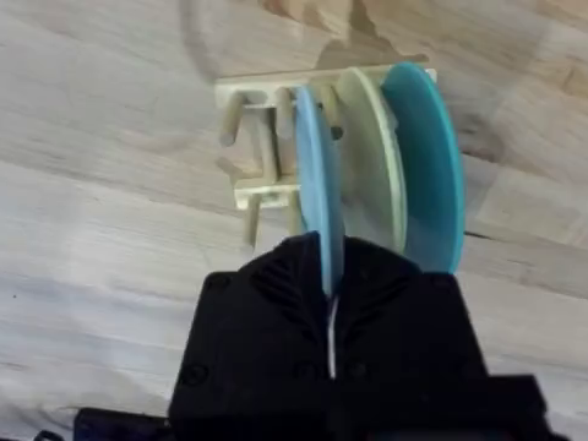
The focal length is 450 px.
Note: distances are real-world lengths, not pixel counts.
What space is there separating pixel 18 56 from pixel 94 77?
4.0 centimetres

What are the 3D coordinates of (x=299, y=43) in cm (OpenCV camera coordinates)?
(0.3, -10.1, 25.3)

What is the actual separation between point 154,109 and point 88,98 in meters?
0.038

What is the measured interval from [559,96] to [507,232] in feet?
0.339

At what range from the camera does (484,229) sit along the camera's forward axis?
1.055 ft

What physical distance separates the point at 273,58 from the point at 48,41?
124 mm

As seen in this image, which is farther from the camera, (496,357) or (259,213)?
(496,357)

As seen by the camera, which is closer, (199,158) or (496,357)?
(199,158)

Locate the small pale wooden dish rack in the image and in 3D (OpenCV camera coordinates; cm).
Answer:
[270,148], at (-1.5, -4.6, 28.6)

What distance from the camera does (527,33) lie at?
24.8 centimetres

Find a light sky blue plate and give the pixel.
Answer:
[317, 172]

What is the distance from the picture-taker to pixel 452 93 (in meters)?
0.266

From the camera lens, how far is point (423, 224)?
21.5 cm

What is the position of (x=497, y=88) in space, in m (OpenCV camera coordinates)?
(0.125, -0.081, 0.265)

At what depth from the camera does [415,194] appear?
21.6 centimetres

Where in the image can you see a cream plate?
[365,146]

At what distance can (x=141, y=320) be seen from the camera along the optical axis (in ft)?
1.218

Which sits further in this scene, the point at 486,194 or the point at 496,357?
the point at 496,357

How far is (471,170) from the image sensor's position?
29.6cm

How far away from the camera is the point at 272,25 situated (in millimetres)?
248

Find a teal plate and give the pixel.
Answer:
(430, 159)
